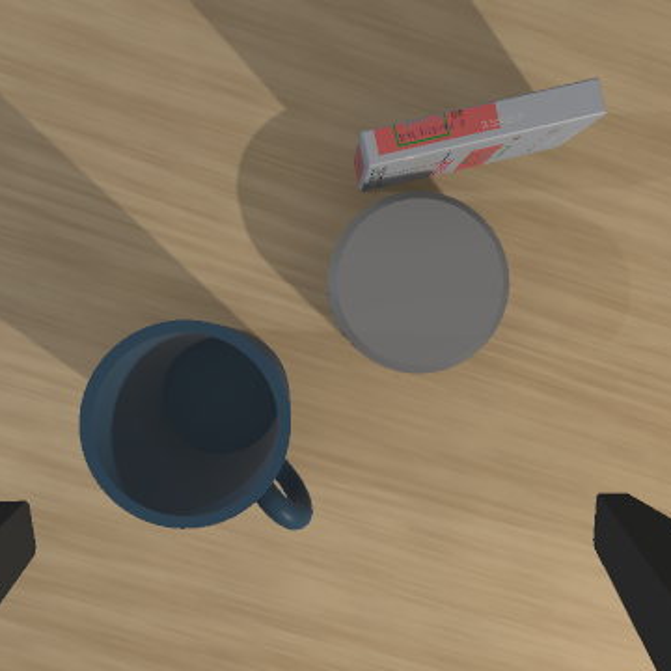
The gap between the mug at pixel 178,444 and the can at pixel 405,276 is 32 mm.
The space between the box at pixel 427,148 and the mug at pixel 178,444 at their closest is 86 mm.
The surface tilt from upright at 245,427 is 90°.
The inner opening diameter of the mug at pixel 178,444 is 67 mm.
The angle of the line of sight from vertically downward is 2°.
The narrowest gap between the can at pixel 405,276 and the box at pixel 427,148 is 9 mm.
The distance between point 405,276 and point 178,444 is 135 mm.
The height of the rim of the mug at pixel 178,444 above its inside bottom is 96 mm.
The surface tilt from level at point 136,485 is 88°.
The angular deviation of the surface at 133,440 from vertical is 3°.
